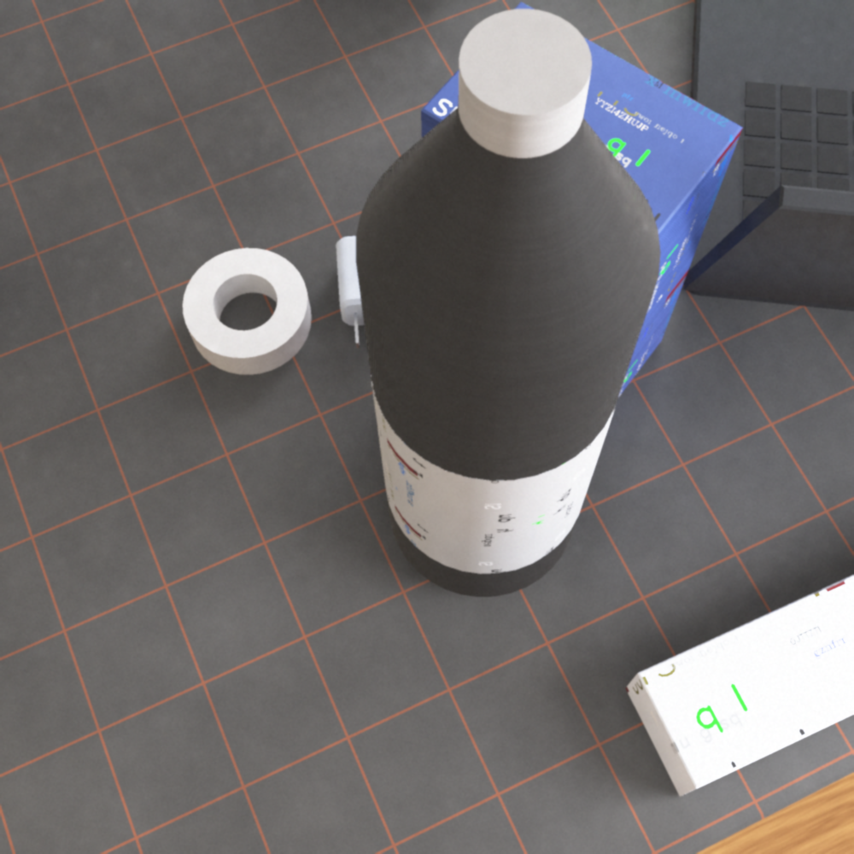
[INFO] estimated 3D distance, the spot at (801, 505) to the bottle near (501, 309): 29.9 centimetres.
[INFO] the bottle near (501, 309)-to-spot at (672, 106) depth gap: 12.4 centimetres.
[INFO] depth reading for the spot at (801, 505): 54.7 centimetres.
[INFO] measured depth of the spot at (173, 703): 51.5 centimetres.
